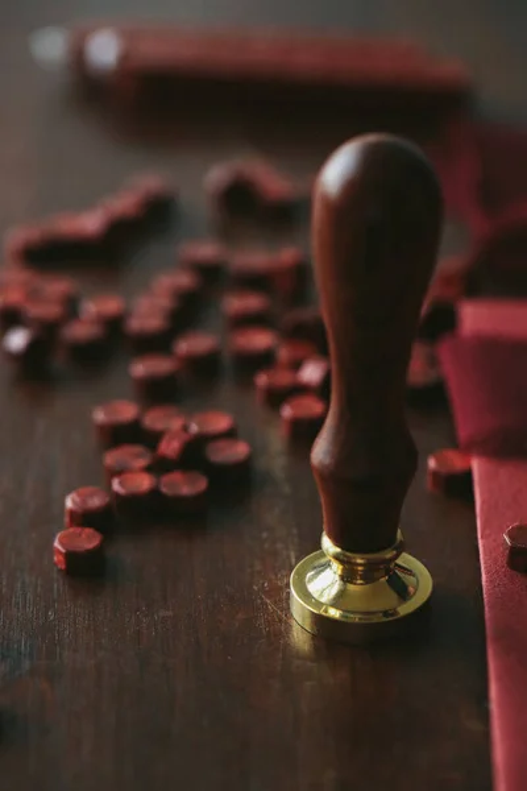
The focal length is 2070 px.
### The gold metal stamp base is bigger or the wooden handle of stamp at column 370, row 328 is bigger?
the wooden handle of stamp

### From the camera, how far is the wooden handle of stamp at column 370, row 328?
approx. 34.6 centimeters

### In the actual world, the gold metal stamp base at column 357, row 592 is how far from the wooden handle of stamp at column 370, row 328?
approx. 5.3 centimeters

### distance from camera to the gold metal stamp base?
approx. 37.2 centimeters

